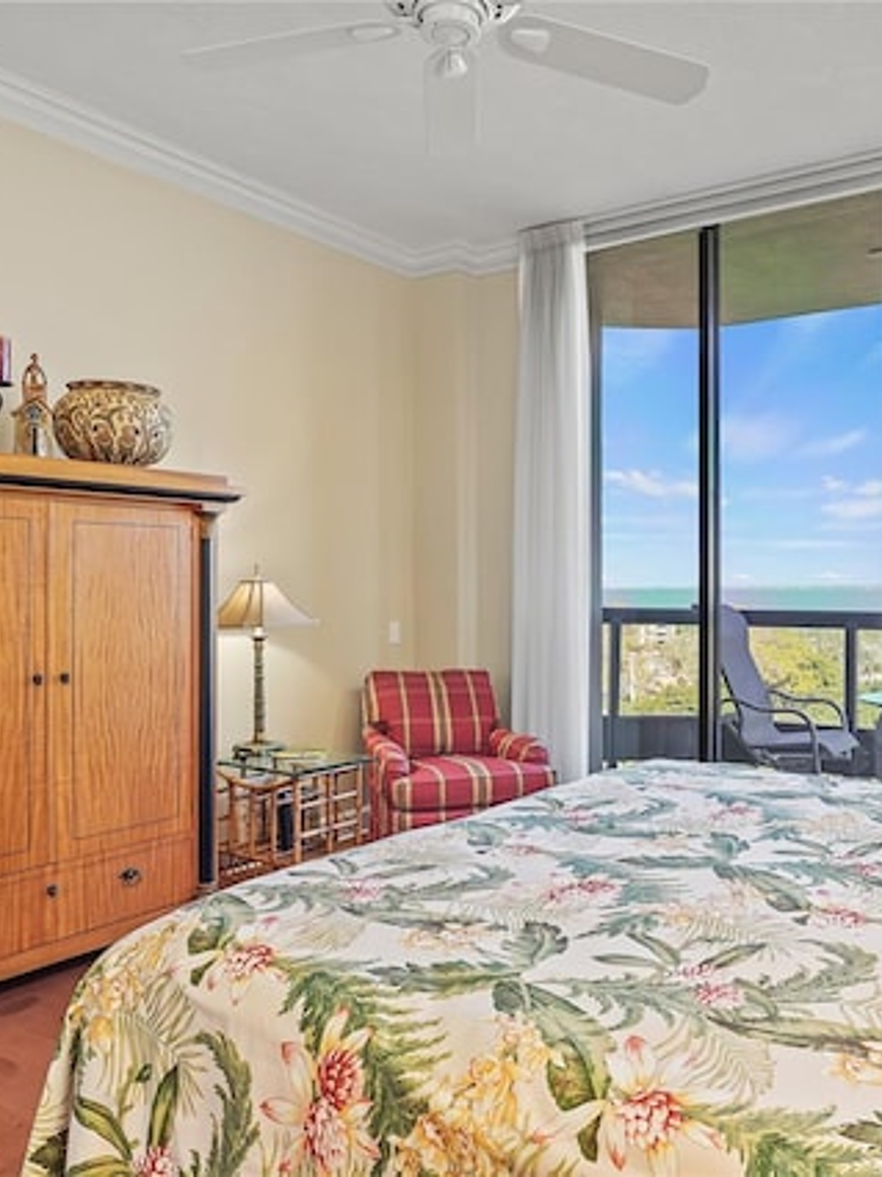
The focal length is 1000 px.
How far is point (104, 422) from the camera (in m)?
3.232
